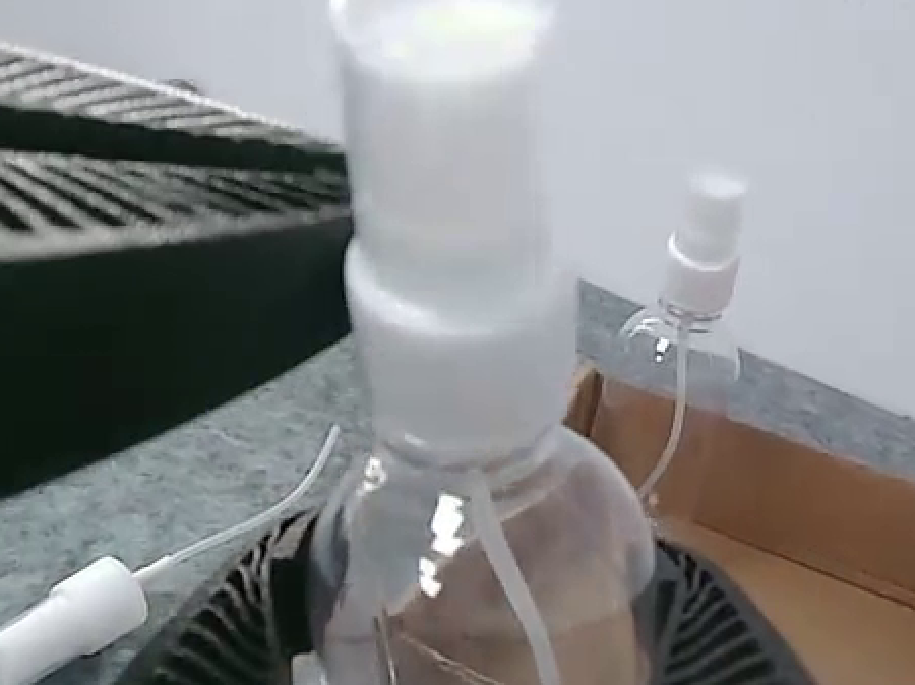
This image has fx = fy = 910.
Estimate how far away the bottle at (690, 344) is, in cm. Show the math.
Real span ≈ 3.8 cm
Endpoints: (625, 323), (739, 361)
Span in pixels = √((739 - 625)² + (361 - 323)²) = 120 px
Distance from the camera = focal length · real span / span in pixels = 910 · 3.8 / 120 = 28.8 cm
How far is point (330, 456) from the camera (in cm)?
36.1
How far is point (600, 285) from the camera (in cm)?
55.2
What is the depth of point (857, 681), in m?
0.30
